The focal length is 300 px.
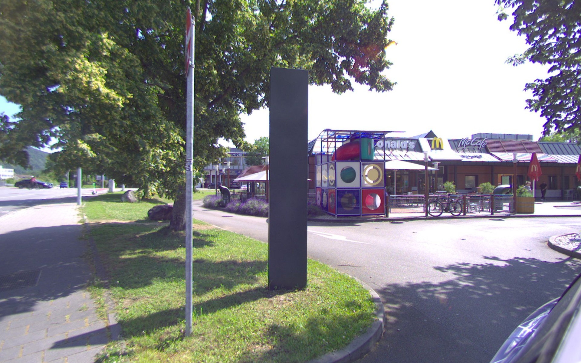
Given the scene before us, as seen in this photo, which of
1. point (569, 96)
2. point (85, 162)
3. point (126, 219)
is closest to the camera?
point (85, 162)

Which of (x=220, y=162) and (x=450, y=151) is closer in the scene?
(x=220, y=162)

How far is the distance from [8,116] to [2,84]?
0.84m

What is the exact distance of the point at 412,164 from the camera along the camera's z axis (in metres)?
20.1

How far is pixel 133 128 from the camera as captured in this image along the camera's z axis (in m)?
4.46

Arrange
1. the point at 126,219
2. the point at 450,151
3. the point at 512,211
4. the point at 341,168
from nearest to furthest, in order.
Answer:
the point at 126,219 < the point at 341,168 < the point at 512,211 < the point at 450,151

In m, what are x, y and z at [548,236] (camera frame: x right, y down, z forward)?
(8.07, 1.74, 9.25)

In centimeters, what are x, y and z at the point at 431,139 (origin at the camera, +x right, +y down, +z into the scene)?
(1258, -325, 2612)

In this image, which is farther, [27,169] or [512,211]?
[512,211]

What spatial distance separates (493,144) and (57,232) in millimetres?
31055

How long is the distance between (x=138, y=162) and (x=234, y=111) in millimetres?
3797

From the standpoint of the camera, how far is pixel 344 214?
13.6m

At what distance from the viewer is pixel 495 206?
14568mm

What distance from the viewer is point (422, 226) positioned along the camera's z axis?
36.7 feet

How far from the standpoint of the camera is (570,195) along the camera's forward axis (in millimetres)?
28206

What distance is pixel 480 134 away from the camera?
97.3 ft

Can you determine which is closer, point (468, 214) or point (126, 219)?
point (126, 219)

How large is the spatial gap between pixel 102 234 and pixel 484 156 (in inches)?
1100

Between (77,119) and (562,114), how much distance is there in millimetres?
9537

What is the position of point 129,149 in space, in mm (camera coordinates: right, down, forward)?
(-2451, -422, 4696)

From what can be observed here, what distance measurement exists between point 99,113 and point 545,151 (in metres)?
34.8

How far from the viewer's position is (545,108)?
7.29 metres

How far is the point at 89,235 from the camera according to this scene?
23.3 ft
